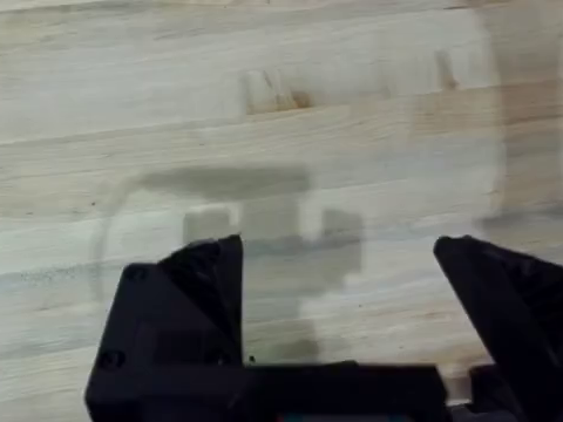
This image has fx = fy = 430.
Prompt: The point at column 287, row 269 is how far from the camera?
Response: Maybe 0.479 m.

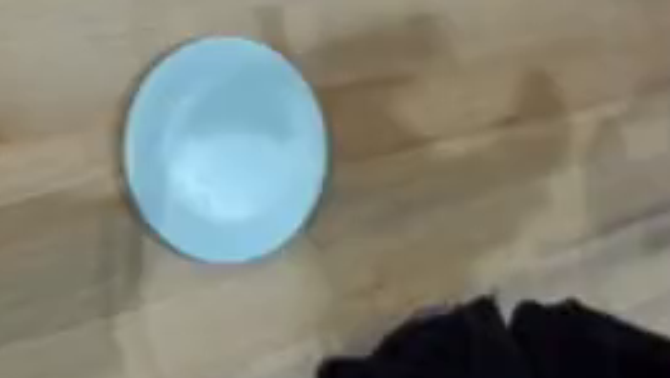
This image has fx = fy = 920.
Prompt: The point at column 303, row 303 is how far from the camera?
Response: Maybe 0.508 m.

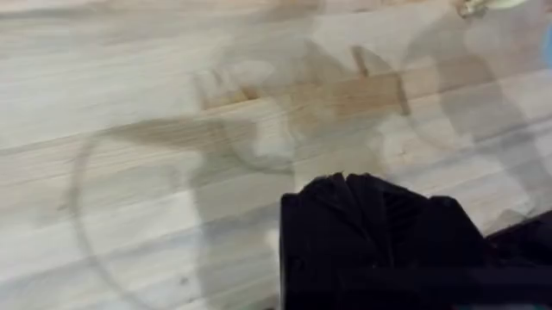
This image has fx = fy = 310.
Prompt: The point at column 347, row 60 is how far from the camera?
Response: Maybe 0.437 m.

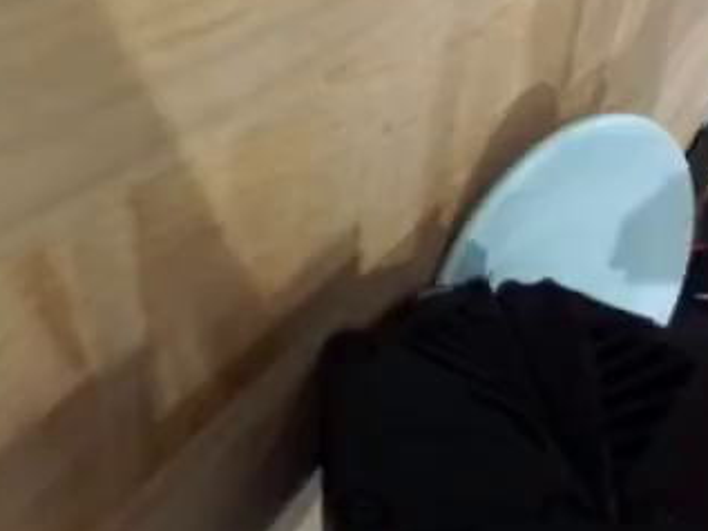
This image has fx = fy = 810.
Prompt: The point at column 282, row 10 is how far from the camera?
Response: Maybe 0.101 m.

